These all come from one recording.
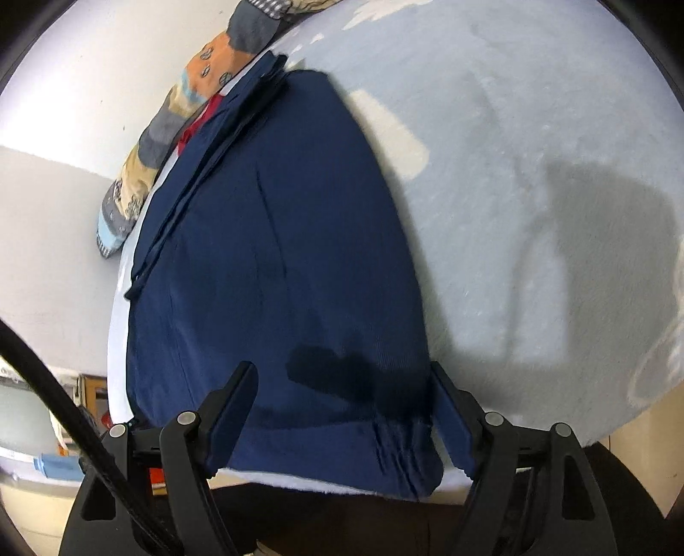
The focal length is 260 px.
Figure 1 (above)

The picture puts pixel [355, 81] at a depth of 16.1 cm.
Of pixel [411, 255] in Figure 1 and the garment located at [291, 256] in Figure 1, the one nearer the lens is pixel [411, 255] in Figure 1.
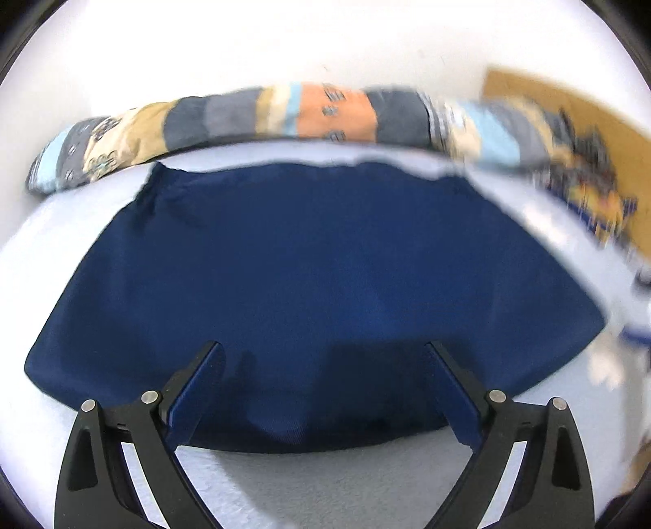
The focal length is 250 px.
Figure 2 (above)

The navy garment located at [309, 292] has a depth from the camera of 17.6 cm.
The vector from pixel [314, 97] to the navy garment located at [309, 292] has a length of 50.2 cm.
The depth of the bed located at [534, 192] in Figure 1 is 8.1 cm.
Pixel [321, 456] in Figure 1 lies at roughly 12.7 cm from the camera.
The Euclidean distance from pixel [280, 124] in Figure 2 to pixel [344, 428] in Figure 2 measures 54.1 cm.
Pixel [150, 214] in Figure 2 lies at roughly 23.9 cm from the camera.
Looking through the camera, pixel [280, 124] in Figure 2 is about 46.4 cm away.
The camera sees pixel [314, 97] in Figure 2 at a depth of 46.4 cm.
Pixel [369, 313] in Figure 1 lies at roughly 11.9 cm from the camera.
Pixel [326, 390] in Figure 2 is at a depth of 13.2 cm.
